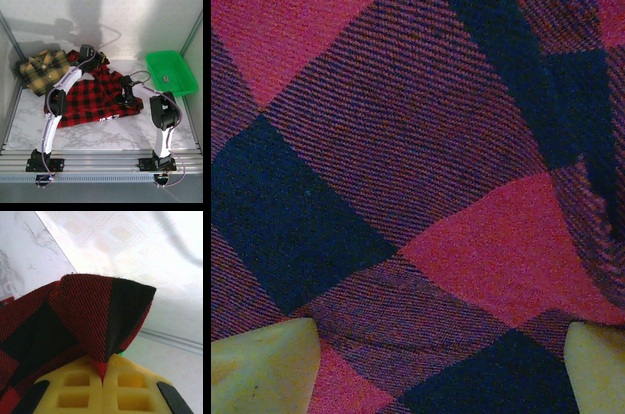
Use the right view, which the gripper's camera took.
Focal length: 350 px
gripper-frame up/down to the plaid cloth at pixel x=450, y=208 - Up by 1.4 inches
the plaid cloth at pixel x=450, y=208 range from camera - 3.2 inches
